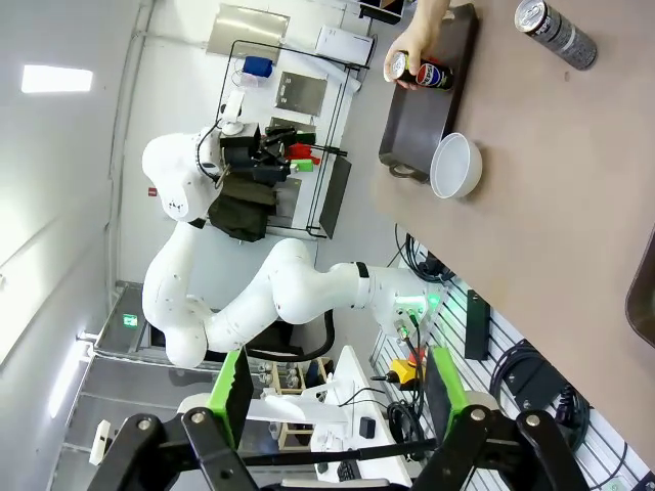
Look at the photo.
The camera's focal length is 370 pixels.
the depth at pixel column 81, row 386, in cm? 283.3
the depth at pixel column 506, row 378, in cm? 62.5
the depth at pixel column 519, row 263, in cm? 48.0
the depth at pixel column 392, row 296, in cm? 89.9
